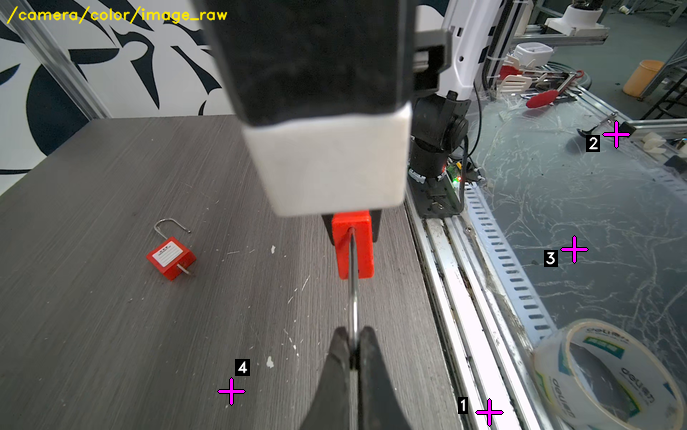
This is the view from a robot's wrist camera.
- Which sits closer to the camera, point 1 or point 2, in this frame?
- point 1
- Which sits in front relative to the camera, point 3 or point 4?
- point 4
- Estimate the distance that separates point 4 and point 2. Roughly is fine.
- about 82 centimeters
